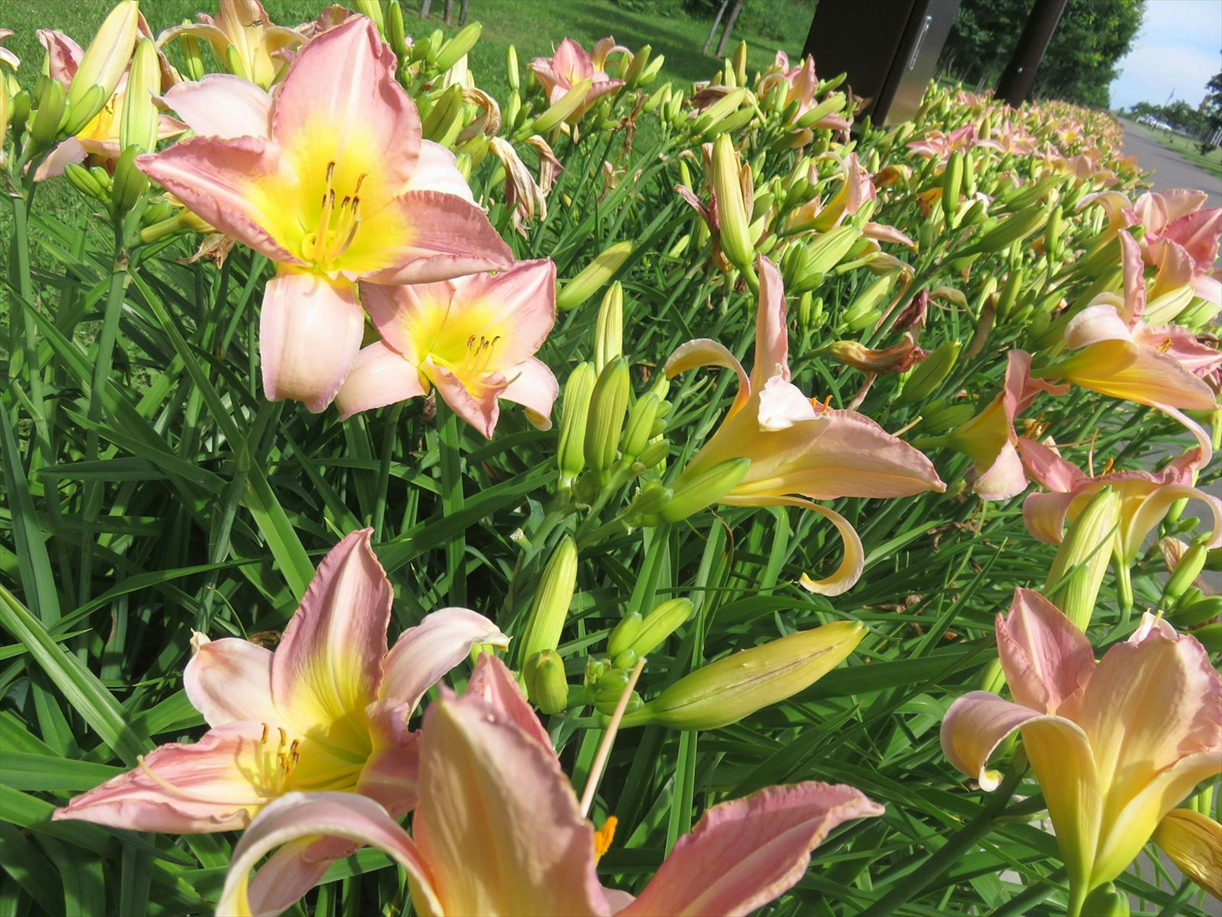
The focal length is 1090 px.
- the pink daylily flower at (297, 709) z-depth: 0.315 metres
